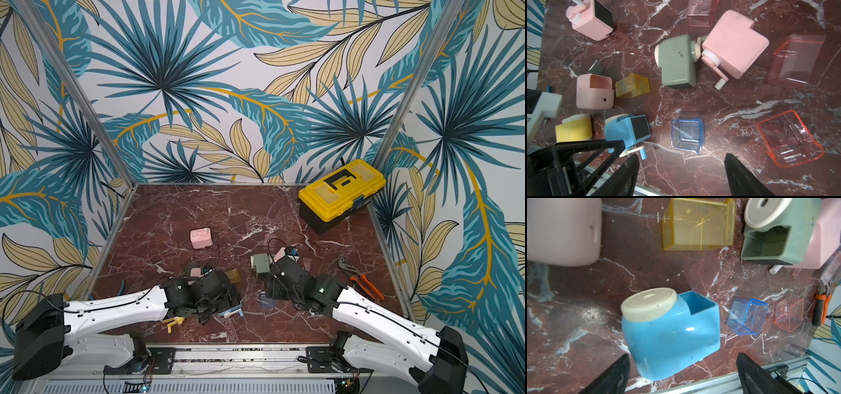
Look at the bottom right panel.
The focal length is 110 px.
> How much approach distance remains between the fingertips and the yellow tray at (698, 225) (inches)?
1.5 inches or so.
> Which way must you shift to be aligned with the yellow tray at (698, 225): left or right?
I'd say right.
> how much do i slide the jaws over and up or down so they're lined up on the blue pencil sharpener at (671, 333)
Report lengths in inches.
You'd go 0.4 inches to the left and 1.0 inches up.
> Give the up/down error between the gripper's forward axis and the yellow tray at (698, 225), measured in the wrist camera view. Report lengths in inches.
Looks like 3.7 inches up.
